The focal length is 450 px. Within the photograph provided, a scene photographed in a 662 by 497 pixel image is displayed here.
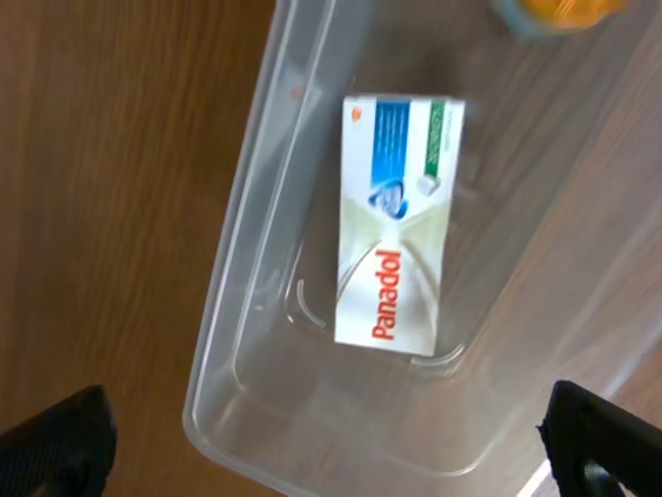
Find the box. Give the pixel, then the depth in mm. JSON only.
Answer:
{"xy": [395, 222], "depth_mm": 210}

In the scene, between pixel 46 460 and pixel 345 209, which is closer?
pixel 46 460

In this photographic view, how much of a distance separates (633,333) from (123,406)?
13.59 inches

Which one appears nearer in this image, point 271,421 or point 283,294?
point 271,421

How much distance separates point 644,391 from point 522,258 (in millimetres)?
104

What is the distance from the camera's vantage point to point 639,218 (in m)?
0.21

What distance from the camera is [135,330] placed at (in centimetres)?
31.1

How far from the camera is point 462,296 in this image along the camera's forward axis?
0.810 feet

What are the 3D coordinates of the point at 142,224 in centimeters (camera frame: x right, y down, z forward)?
(-11.7, -1.5, 27.9)

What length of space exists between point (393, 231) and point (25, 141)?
9.31 inches

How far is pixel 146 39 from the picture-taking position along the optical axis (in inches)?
9.35

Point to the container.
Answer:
[237, 262]

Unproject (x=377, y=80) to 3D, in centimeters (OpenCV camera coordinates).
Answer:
(2.2, -8.2, 21.8)

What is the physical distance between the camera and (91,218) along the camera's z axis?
28.7 centimetres

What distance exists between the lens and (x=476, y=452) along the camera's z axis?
11.11 inches

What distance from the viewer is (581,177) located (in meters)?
0.21

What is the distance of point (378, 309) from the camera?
0.735 ft

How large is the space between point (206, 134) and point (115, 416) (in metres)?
0.24

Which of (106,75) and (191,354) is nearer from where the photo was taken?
(106,75)
